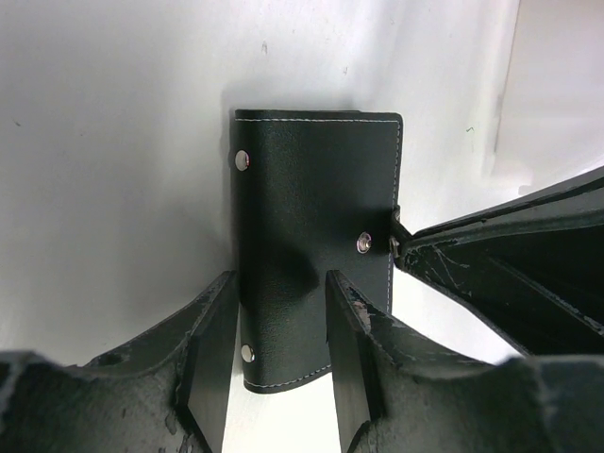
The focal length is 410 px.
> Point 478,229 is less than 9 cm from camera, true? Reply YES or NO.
NO
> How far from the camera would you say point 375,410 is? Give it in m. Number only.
0.068
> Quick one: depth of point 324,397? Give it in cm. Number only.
21.0
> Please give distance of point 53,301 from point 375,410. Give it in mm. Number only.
93
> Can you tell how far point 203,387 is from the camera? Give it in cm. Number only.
8.2
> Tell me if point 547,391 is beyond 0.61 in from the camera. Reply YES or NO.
YES
